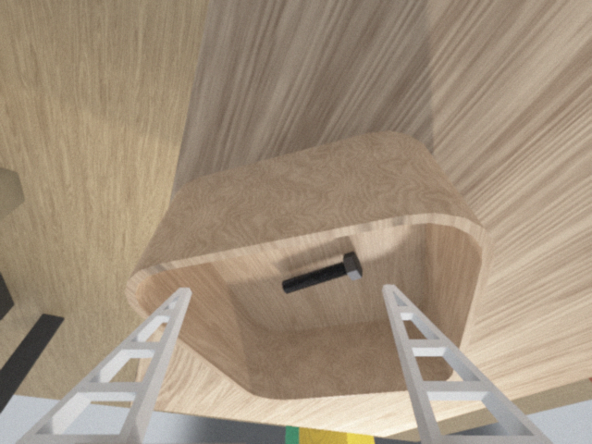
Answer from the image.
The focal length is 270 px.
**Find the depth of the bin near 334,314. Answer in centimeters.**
28.2 centimeters.

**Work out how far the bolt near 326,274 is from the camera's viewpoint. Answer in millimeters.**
214 millimeters.

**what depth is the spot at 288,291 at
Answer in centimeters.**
22.8 centimeters.

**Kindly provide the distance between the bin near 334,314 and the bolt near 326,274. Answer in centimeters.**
8.8 centimeters.

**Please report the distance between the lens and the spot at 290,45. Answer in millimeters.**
124 millimeters.

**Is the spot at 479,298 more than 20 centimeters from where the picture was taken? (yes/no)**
No.

